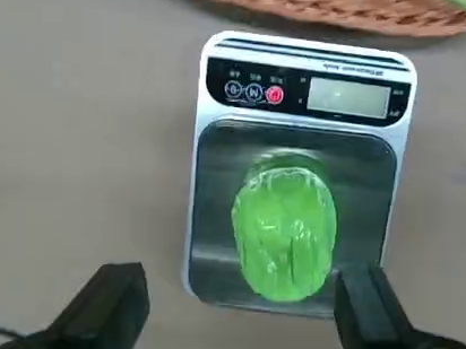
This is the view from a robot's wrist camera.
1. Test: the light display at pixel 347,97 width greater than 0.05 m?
no
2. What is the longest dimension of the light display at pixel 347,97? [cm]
5.4 cm
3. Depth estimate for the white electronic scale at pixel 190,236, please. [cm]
32.1 cm
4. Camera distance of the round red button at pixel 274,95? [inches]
11.9 in
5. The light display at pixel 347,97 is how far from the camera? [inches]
11.8 in
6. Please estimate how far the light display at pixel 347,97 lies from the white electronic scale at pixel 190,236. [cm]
15.1 cm
